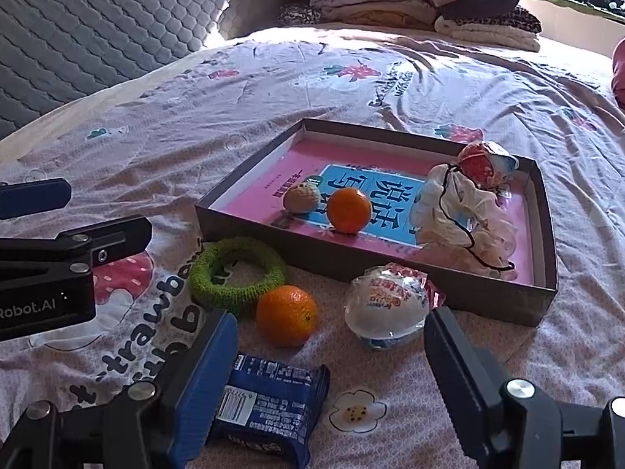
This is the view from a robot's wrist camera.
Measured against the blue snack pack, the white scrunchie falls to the right in the image.
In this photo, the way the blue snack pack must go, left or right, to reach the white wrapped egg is right.
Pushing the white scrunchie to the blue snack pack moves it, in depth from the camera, closer
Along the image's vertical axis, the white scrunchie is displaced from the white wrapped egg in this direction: up.
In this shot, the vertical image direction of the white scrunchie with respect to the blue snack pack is up.
